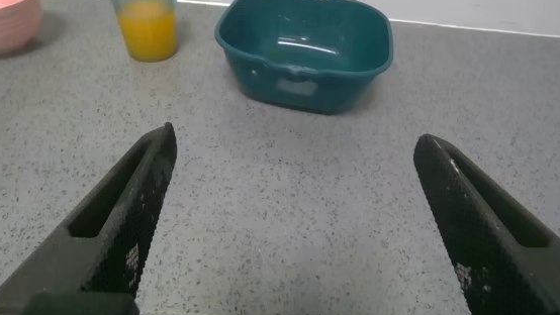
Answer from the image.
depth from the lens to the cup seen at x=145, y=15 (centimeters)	45.9
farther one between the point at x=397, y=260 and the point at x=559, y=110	point at x=559, y=110
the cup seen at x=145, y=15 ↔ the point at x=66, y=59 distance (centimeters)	15.9
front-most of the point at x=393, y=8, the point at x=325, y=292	point at x=325, y=292
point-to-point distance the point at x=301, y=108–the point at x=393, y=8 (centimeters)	35.3
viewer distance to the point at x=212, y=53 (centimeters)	55.5
